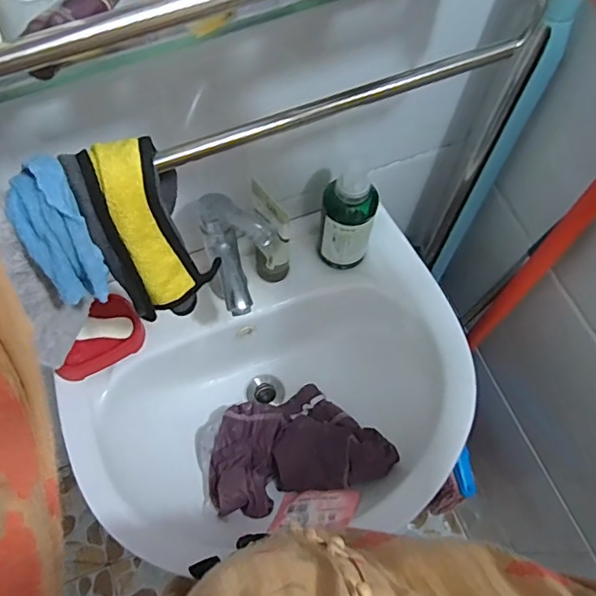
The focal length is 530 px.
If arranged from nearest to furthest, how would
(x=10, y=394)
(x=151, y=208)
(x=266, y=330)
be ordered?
(x=10, y=394) < (x=151, y=208) < (x=266, y=330)

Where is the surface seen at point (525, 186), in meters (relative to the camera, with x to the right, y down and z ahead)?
(0.301, -0.147, 0.738)

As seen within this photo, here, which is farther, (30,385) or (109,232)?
(109,232)

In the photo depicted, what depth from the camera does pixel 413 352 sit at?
0.77 m

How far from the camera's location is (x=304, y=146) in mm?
713

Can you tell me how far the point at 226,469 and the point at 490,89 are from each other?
62.0 cm

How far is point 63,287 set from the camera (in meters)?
0.43

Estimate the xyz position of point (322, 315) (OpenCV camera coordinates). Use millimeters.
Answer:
(37, 29, 847)

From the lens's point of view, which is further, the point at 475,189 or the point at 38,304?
the point at 475,189

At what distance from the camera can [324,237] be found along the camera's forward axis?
2.474 ft

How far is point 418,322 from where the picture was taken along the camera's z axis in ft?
2.50

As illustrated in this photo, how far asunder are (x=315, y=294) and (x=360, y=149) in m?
0.21

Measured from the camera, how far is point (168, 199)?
0.49 metres

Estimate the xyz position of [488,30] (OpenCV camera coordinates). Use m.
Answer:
(0.213, -0.300, 0.636)

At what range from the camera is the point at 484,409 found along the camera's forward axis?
1.04 m

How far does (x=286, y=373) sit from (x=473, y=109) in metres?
0.48

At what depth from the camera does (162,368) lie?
2.588ft

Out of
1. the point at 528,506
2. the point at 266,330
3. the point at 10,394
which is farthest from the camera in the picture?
the point at 528,506

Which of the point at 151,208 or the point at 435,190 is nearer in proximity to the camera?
the point at 151,208

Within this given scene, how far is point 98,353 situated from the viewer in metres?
0.72

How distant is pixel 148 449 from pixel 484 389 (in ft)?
2.11

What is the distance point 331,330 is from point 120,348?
327 millimetres

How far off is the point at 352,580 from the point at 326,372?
0.57m
